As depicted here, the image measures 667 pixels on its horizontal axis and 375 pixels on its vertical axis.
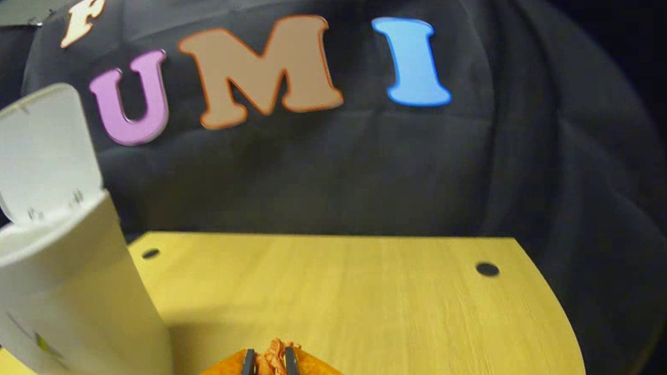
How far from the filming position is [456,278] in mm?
468

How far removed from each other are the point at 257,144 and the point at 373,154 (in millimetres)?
273

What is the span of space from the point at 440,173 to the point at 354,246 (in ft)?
0.97

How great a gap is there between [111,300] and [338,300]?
0.34m

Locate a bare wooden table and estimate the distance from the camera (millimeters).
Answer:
[367,307], 400 millimeters

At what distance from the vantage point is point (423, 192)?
26.51 inches

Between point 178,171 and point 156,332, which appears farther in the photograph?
point 178,171

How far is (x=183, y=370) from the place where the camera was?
0.832 ft

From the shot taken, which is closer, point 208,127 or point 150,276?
point 150,276

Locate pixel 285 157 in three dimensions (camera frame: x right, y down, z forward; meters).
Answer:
(-0.111, -0.084, 0.664)

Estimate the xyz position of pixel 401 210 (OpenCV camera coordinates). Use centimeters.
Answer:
(17.3, 5.8, 69.2)

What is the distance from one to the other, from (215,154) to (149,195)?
10.74 inches

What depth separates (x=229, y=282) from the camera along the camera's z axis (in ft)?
1.55

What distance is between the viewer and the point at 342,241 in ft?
2.05

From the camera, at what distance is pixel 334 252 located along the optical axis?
0.58m

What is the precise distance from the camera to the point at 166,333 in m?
0.29

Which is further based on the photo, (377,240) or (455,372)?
(377,240)

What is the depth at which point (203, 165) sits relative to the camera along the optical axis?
674 millimetres
